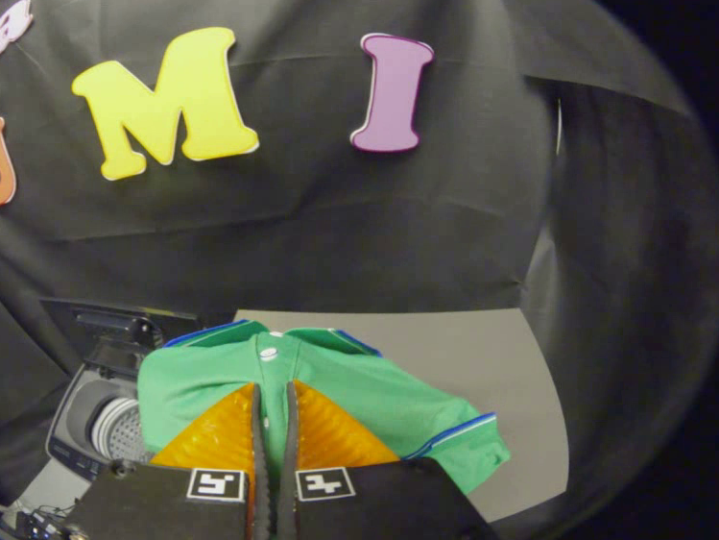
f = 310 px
> hey which is further back, the spot at pixel <256, 105> or the green shirt at pixel <327, 382>
[A] the green shirt at pixel <327, 382>
[B] the spot at pixel <256, 105>
[B]
> I'm trying to figure out if the spot at pixel <489, 316> or the spot at pixel <351, 257> is closer to the camera. Which?
[A] the spot at pixel <489, 316>
[B] the spot at pixel <351, 257>
[A]
> What is the distance between the camera and the small grey washing machine at pixel <86, 421>?
[A] 365 millimetres
[B] 686 millimetres
[C] 1291 millimetres
[A]
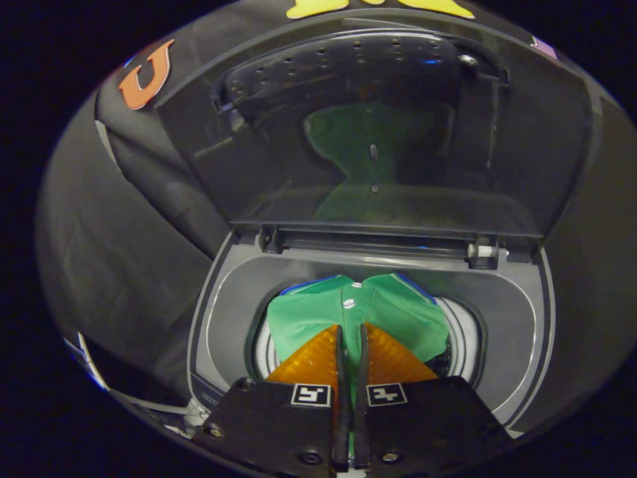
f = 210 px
> hey which is further back, the spot at pixel <183, 263> or the spot at pixel <221, 378>
[A] the spot at pixel <183, 263>
[B] the spot at pixel <221, 378>
[A]
> I'm trying to figure out if the spot at pixel <302, 182> or the spot at pixel <283, 267> is closer to the camera. Which?
[A] the spot at pixel <283, 267>
[B] the spot at pixel <302, 182>
[B]
> What is the distance between the camera and the spot at pixel <259, 293>?
[A] 134 millimetres
[B] 242 millimetres
[C] 437 millimetres
[D] 791 millimetres
[B]
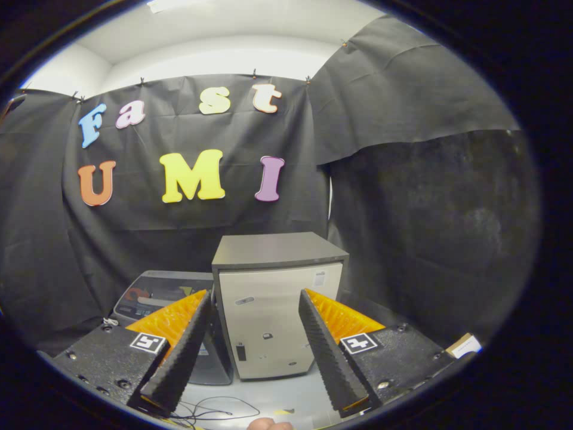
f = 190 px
> hey which is further back, the spot at pixel <212, 270> or the dark grey washing machine at pixel <158, 295>
[A] the dark grey washing machine at pixel <158, 295>
[B] the spot at pixel <212, 270>
[A]
> I'm trying to figure out if the spot at pixel <196, 105> or the small cabinet at pixel <268, 322> is closer to the camera. Which?
[A] the small cabinet at pixel <268, 322>
[B] the spot at pixel <196, 105>
[A]
> What is the distance between the camera and the spot at pixel <119, 307>?
[A] 210 millimetres
[B] 1549 millimetres
[C] 408 millimetres
[D] 795 millimetres
[C]
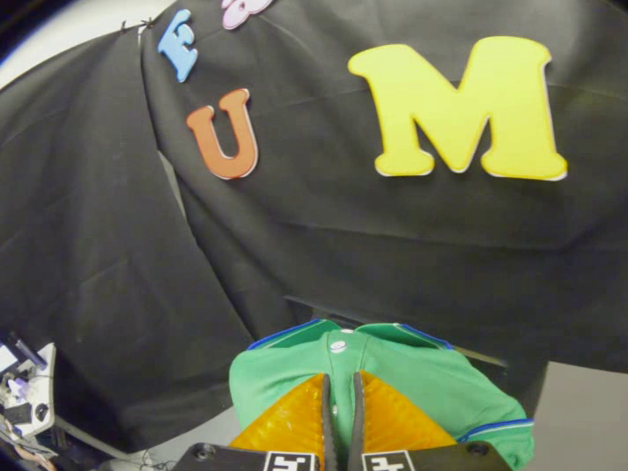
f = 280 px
> hey which is further back, the spot at pixel <562, 197> or the green garment at pixel <427, 372>
[A] the green garment at pixel <427, 372>
[B] the spot at pixel <562, 197>
[B]
> I'm trying to figure out if the spot at pixel <552, 290> or the spot at pixel <269, 179> is closer to the camera. Which?
[A] the spot at pixel <269, 179>
[B] the spot at pixel <552, 290>
[B]
> What is the distance between the camera and the spot at pixel <265, 200>?
[A] 5311 millimetres
[B] 845 millimetres
[C] 2878 millimetres
[D] 1560 millimetres
[B]
